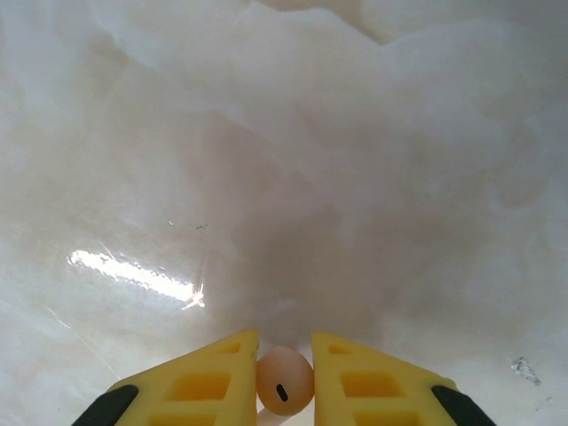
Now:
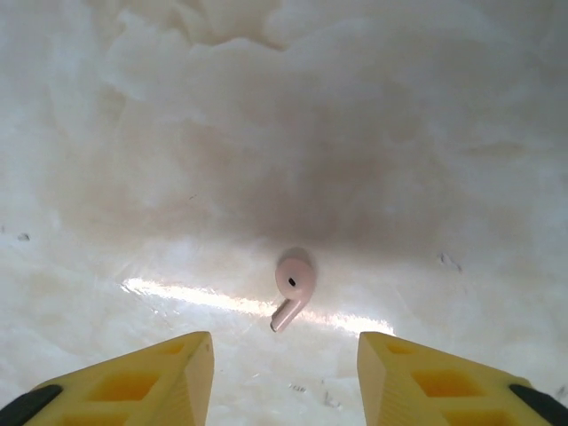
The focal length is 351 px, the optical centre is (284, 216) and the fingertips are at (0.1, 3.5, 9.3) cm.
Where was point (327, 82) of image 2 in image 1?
[433, 104]
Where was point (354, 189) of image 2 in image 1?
[430, 259]
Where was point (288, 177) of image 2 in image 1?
[346, 226]
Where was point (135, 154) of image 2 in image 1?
[126, 147]
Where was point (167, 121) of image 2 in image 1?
[185, 107]
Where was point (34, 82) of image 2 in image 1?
out of view
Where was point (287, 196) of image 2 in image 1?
[337, 251]
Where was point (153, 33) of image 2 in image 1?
out of view
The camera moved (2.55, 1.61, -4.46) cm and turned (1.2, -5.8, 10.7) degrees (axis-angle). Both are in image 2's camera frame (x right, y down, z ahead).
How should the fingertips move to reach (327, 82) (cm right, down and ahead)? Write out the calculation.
Match in image 1: (433, 104)
Lens distortion: small
Corrected for the turn = (433, 104) rotated by (-1.2, 5.8, -10.7) degrees = (451, 77)
Parallax in x = 451 - 327 = 124 px
Pixels from centre = 451 - 284 = 167 px
Depth = (focal length * move right - pixels from centre * move ahead) / parallax = (351 * 2.55 - 167 * (-4.46)) / 124 = (895.05 - (-744.82)) / 124 = 1639.87 / 124 = 13.2 cm
Right of the camera = (x - centre x) * depth / focal length = (327 - 284) * 13.2 / 351 = 1.6 cm
Down from the camera = (y - centre y) * depth / focal length = (82 - 216) * 13.2 / 351 = -5.0 cm
From the fingertips = (right, down, depth) - fingertips = (1.6, -5.0, 13.2) - (0.1, 3.5, 9.3) = (1.5, -8.5, 3.9) cm
Would the fingertips close on that exact spot? no
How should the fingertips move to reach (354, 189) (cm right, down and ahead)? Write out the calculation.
Match in image 1: (430, 259)
Lens distortion: small
Corrected for the turn = (430, 259) rotated by (-1.2, 5.8, -10.7) degrees = (480, 236)
Parallax in x = 480 - 354 = 126 px
Pixels from centre = 480 - 284 = 196 px
Depth = (focal length * move right - pixels from centre * move ahead) / parallax = (351 * 2.55 - 196 * (-4.46)) / 126 = (895.05 - (-874.16)) / 126 = 1769.21 / 126 = 14.0 cm
Right of the camera = (x - centre x) * depth / focal length = (354 - 284) * 14.0 / 351 = 2.8 cm
Down from the camera = (y - centre y) * depth / focal length = (189 - 216) * 14.0 / 351 = -1.1 cm
From the fingertips = (right, down, depth) - fingertips = (2.8, -1.1, 14.0) - (0.1, 3.5, 9.3) = (2.7, -4.6, 4.7) cm
Would the fingertips close on that exact spot? no
